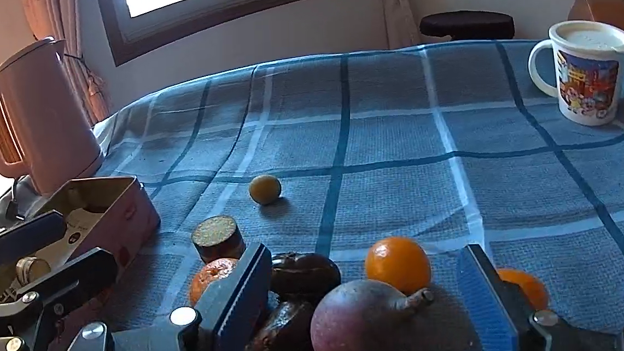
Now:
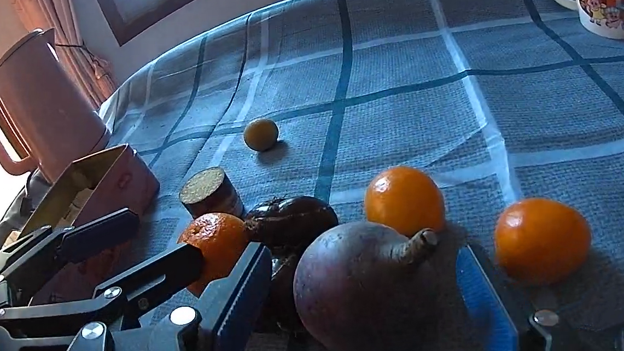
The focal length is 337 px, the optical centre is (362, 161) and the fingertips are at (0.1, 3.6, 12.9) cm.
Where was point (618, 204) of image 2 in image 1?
[574, 274]
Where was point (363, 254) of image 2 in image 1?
[376, 304]
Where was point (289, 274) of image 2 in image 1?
[305, 317]
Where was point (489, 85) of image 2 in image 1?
[473, 167]
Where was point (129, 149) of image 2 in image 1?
[137, 182]
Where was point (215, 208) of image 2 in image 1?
[226, 253]
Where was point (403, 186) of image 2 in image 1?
[400, 253]
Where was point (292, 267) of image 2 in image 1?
[308, 311]
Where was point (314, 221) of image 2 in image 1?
[323, 275]
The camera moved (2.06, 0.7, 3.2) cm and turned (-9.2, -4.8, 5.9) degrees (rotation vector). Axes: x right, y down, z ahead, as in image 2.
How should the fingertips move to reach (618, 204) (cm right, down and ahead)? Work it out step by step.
Same point in image 1: (574, 274)
Lens distortion: too large to triangulate
Depth ≈ 13.0 cm
Right of the camera ≈ 12.7 cm
Down from the camera ≈ 2.1 cm
Offset = (right, down, depth) - fingertips = (12.7, 2.1, 13.0) - (0.1, 3.6, 12.9) = (12.6, -1.5, 0.1) cm
Between the fingers? no
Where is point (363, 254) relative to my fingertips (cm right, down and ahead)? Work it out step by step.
Same point in image 1: (376, 304)
Lens distortion: small
Corrected for the turn = (376, 304) rotated by (9.2, 4.8, -5.9) degrees = (414, 241)
Parallax in x = 414 - 363 = 51 px
Pixels from centre = 414 - 362 = 52 px
Depth = (focal length · move right - pixels from centre · move ahead) / parallax = (337 · 2.06 - 52 · 3.2) / 51 = (694.22 - 166.4) / 51 = 527.82 / 51 = 10.3 cm
Right of the camera = (x - centre x) · depth / focal length = (363 - 362) · 10.3 / 337 = 0.0 cm
Down from the camera = (y - centre y) · depth / focal length = (254 - 161) · 10.3 / 337 = 2.8 cm
Offset = (right, down, depth) - fingertips = (0.0, 2.8, 10.3) - (0.1, 3.6, 12.9) = (-0.1, -0.8, -2.6) cm
Between the fingers? maybe
